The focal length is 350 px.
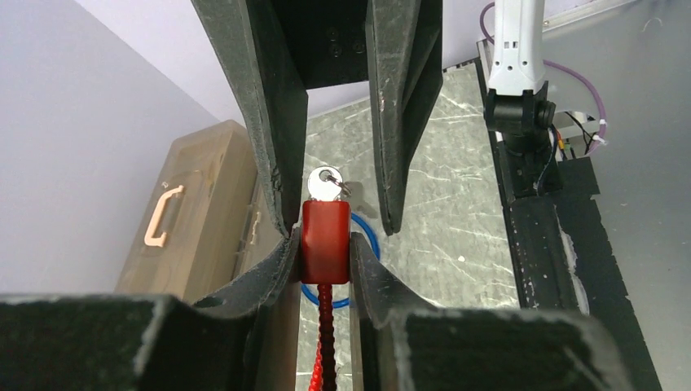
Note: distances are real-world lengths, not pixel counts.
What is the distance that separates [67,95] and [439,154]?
72.9cm

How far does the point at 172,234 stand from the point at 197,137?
0.225m

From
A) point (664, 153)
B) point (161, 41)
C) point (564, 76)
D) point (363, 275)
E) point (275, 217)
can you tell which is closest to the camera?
point (363, 275)

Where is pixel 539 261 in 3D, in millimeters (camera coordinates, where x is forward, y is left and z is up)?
(505, -282, -91)

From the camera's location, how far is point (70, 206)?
64.9 centimetres

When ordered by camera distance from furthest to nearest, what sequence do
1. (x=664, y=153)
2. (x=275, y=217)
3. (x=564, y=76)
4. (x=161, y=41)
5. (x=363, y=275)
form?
1. (x=161, y=41)
2. (x=564, y=76)
3. (x=664, y=153)
4. (x=275, y=217)
5. (x=363, y=275)

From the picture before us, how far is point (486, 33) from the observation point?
727mm

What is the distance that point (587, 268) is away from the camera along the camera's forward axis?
471 mm

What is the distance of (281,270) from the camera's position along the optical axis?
9.7cm

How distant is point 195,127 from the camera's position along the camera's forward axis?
93.4 centimetres

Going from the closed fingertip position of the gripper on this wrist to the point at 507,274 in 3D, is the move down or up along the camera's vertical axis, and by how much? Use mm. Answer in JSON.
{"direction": "down", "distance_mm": 96}

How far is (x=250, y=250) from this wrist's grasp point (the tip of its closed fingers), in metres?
0.545

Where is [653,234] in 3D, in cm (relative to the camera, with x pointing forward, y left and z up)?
(45.4, -40.3, -4.8)

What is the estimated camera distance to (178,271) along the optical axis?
575 millimetres

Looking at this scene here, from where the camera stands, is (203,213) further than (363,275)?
Yes

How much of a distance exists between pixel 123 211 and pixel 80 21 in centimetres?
40.0

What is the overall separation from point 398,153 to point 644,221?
525mm

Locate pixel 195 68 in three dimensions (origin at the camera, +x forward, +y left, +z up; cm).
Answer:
(85.4, 36.3, 31.7)

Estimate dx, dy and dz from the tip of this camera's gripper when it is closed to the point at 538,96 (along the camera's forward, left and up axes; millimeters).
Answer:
(321, -267, 154)

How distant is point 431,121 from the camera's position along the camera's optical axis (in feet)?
2.368

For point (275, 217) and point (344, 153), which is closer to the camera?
point (275, 217)

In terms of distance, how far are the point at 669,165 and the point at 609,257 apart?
0.516 feet

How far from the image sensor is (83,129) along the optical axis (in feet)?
2.261

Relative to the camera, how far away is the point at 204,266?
59.4 centimetres

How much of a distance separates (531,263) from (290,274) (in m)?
0.508

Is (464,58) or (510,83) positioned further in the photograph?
(464,58)

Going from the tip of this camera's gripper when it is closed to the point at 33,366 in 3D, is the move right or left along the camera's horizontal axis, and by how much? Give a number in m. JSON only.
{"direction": "left", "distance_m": 0.021}
